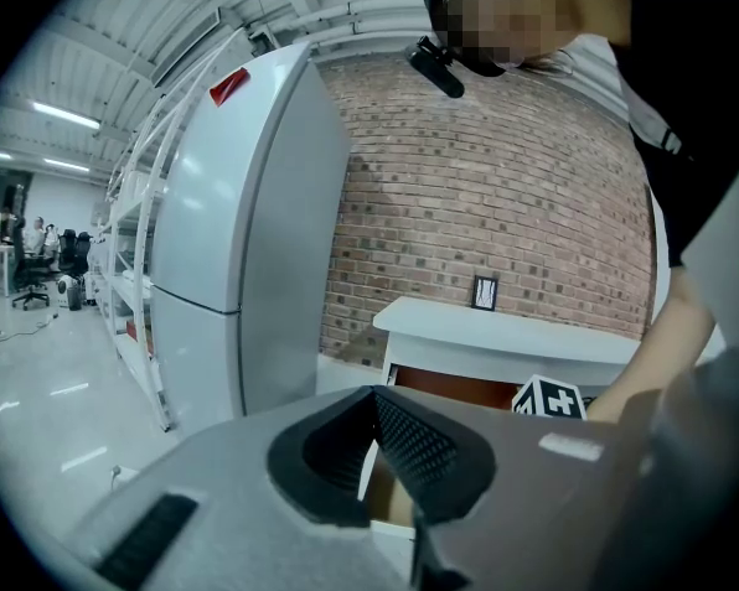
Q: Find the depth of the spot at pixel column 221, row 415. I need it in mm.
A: Somewhere near 391 millimeters.
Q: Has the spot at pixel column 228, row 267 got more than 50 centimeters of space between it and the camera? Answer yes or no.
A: no
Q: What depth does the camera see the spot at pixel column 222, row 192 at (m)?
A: Maybe 0.334 meters.
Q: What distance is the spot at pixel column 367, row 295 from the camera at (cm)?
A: 90.7 centimeters from the camera.
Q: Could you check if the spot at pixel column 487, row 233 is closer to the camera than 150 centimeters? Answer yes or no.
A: yes
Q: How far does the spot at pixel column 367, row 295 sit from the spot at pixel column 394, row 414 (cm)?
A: 83.0 centimeters
